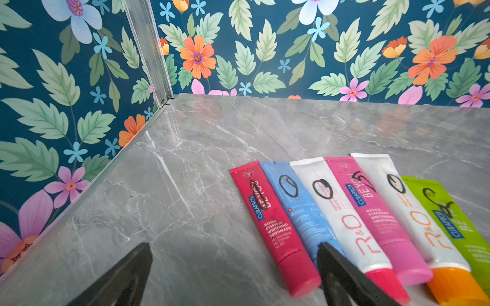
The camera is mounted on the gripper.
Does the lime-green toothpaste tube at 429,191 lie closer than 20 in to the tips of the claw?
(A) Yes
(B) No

A

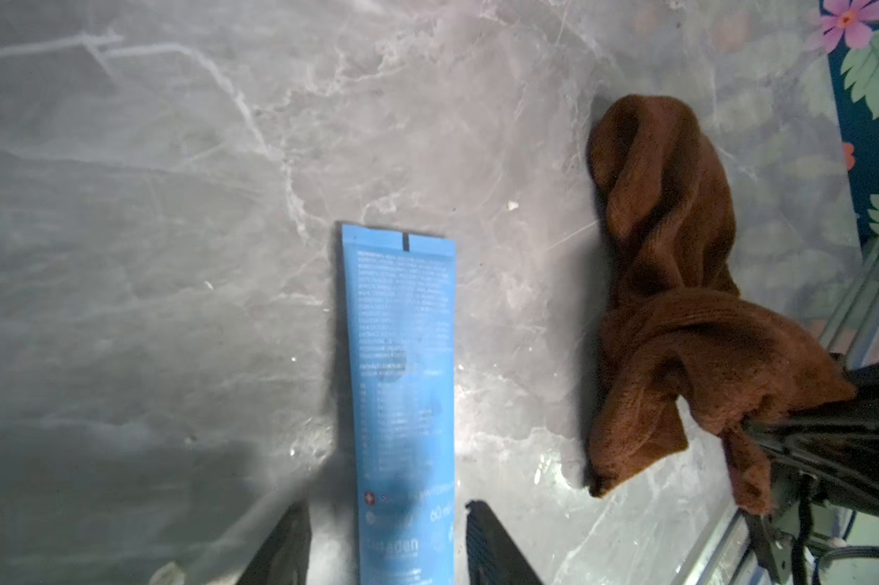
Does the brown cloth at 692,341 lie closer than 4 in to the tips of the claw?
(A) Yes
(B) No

B

